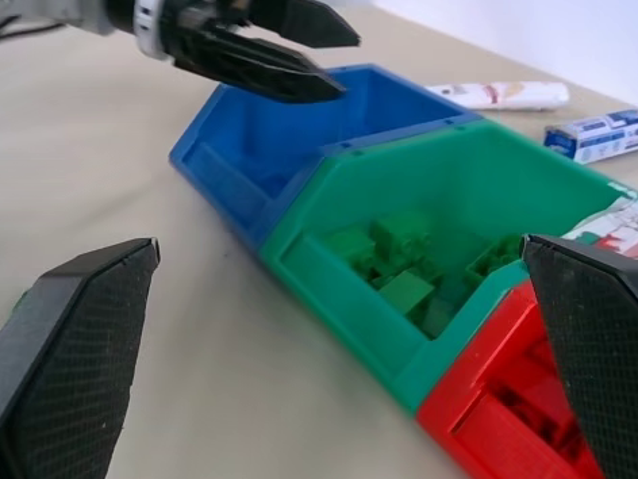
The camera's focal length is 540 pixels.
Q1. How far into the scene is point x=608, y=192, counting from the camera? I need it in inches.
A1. 11.5 inches

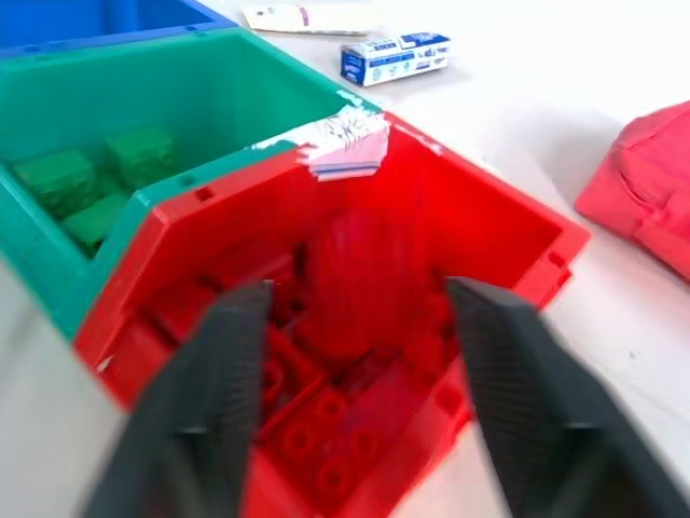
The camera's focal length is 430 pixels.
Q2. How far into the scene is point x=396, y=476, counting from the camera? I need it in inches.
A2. 4.4 inches

